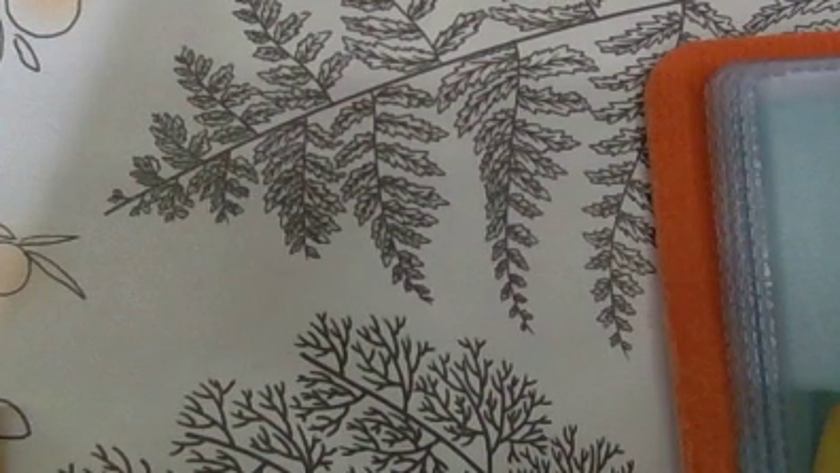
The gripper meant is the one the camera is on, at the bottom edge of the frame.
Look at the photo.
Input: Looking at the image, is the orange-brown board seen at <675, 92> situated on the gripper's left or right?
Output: right
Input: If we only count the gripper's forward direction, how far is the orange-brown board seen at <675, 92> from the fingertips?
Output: roughly 2.8 cm
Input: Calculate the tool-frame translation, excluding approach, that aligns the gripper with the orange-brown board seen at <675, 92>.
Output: 3.4 cm right, then 3.3 cm up
